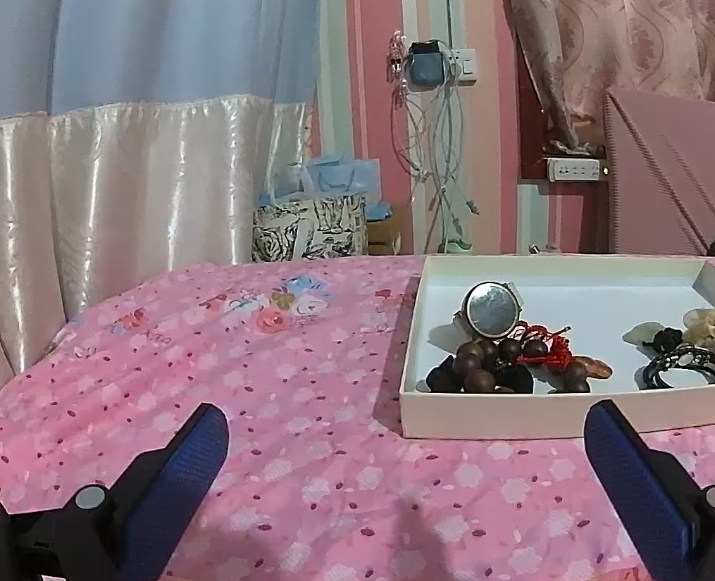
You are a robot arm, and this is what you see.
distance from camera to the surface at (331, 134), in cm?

114.8

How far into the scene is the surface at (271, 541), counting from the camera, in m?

0.183

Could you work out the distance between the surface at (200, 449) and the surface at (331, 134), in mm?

1153

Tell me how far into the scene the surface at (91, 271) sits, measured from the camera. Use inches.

18.7

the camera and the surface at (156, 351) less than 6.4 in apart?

No

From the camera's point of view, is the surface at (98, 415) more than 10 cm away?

Yes

